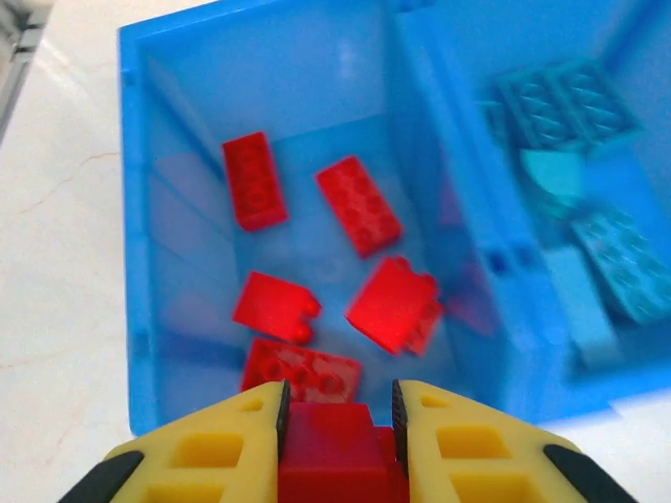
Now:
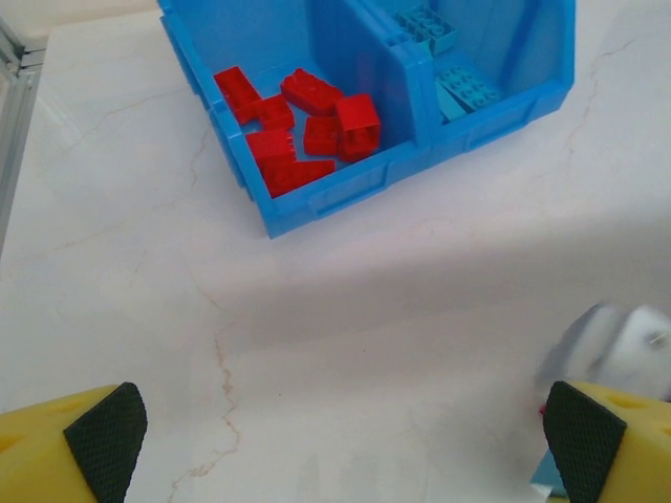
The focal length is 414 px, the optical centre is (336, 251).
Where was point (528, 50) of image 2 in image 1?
out of view
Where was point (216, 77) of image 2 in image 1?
[226, 146]
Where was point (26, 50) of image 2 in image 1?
[30, 22]
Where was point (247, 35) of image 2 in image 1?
[280, 91]
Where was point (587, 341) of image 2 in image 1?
out of view
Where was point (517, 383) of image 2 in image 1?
out of view
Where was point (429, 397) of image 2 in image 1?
out of view
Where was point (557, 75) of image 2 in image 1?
out of view
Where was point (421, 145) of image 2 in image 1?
hidden
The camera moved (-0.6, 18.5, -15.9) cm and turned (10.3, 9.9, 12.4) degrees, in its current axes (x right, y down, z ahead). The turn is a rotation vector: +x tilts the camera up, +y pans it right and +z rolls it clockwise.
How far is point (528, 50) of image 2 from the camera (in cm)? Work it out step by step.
In image 1: out of view, so can't triangulate
Depth ≈ 38.4 cm
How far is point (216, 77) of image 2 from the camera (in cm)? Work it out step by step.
In image 1: (226, 146)
Lens distortion: small
Corrected for the turn = (226, 146) rotated by (-10.3, -9.9, -12.4) degrees = (136, 253)
Parallax in y = 253 − 77 = 176 px
Pixels from centre = 253 − 251 = 2 px
Depth = (focal length × move down − pixels from centre × move ahead) ÷ parallax = (414 × 18.5 − 2 × (-15.9)) ÷ 176 = (7659 − (-31.8)) ÷ 176 = 7690.8 ÷ 176 = 43.7 cm
